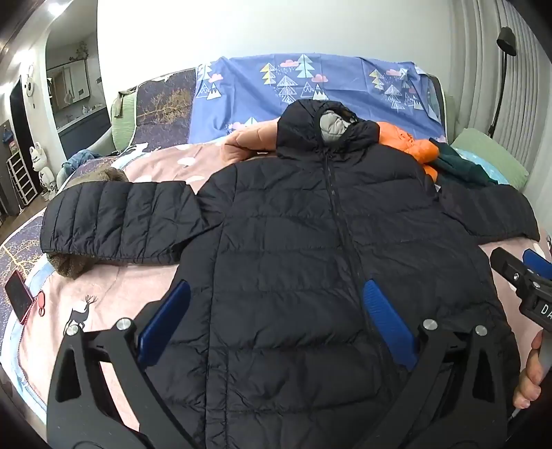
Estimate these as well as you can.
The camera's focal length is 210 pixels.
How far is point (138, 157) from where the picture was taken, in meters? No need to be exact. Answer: 0.66 m
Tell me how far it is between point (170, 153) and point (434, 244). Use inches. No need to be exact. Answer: 34 in
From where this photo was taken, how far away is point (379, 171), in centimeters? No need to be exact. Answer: 37 cm
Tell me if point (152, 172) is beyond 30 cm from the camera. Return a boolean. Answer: true
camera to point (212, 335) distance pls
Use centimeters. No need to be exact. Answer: 19 cm
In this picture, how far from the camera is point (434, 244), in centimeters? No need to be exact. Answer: 25 cm
